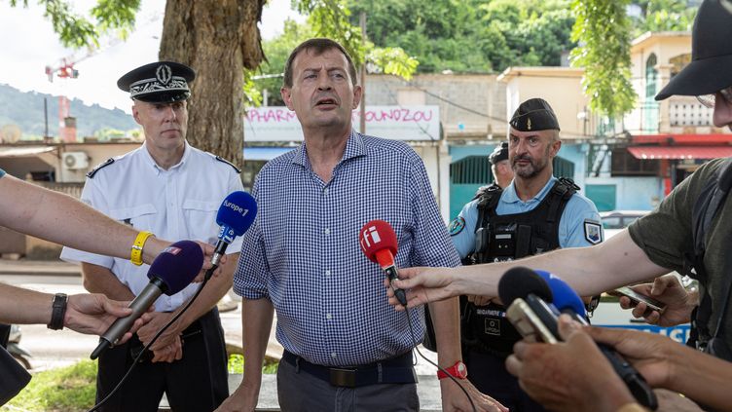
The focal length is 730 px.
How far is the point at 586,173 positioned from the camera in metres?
25.5

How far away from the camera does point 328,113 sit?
10.8ft

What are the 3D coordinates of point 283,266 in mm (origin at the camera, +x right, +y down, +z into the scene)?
(-367, 269, 3244)

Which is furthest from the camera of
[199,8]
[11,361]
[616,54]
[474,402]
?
[616,54]

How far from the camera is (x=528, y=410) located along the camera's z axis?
12.6 ft

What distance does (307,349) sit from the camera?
3166 millimetres

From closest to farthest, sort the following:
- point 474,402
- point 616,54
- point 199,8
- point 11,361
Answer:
point 11,361, point 474,402, point 199,8, point 616,54

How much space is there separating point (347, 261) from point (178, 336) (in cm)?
95

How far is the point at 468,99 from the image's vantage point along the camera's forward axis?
97.0ft

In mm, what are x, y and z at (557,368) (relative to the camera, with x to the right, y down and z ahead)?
(384, 326, 1460)

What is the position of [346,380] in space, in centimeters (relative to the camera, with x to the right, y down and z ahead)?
(-9, 74, 311)

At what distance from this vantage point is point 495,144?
25750 mm

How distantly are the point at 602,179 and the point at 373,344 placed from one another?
78.2 ft

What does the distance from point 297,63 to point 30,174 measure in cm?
2417

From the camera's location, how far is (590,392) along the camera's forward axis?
1432 mm

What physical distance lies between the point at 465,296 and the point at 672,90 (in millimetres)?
2231

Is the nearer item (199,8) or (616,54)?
(199,8)

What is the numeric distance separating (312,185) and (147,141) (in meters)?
1.13

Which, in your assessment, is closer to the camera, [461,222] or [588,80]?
[461,222]

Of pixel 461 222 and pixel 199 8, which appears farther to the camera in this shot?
pixel 199 8

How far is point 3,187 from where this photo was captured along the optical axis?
280 centimetres

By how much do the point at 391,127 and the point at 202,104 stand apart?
2013cm

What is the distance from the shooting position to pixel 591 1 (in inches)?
296
